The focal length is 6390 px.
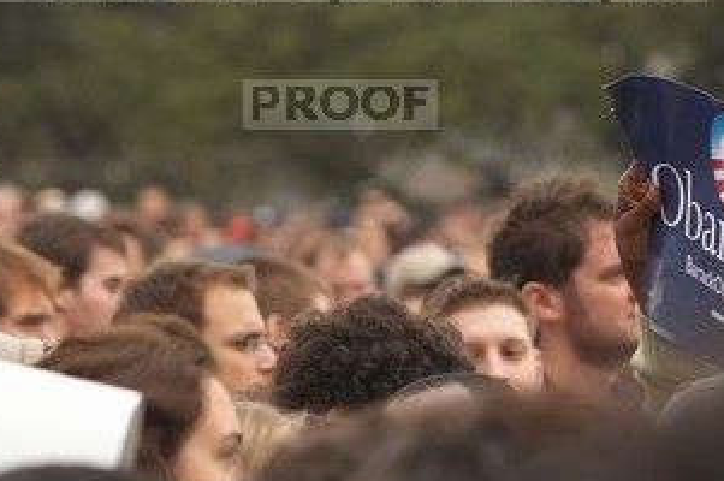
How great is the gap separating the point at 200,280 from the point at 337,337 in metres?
3.18

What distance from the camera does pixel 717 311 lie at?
39.2 ft

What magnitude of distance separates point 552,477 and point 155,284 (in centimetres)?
1228

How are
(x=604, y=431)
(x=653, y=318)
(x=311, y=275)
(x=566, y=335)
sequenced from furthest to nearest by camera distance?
1. (x=311, y=275)
2. (x=566, y=335)
3. (x=653, y=318)
4. (x=604, y=431)

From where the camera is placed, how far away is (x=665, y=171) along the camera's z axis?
12415 mm

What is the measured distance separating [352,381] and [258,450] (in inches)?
65.4

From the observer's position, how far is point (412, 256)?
25.6m

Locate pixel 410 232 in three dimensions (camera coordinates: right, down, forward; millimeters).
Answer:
(306, -54, 40607)

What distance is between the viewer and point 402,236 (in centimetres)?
3962

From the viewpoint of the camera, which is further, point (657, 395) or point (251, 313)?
point (251, 313)

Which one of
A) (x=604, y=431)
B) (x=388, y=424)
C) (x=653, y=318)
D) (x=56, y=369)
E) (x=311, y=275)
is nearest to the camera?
(x=604, y=431)

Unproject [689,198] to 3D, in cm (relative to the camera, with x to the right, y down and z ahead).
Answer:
(63, -8, 1230)

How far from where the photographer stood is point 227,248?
21.3 meters

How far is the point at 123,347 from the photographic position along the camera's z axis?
10.3 m

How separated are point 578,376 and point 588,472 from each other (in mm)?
11218

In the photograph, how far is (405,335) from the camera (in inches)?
474

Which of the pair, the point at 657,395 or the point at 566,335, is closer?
the point at 657,395

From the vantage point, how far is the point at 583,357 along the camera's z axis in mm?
14341

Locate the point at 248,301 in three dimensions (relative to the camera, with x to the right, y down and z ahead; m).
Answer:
(-0.27, 0.15, 15.36)

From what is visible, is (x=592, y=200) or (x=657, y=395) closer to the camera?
(x=657, y=395)

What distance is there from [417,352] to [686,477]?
921 centimetres

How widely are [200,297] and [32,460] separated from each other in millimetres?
8272

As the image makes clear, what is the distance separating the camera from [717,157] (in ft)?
40.3
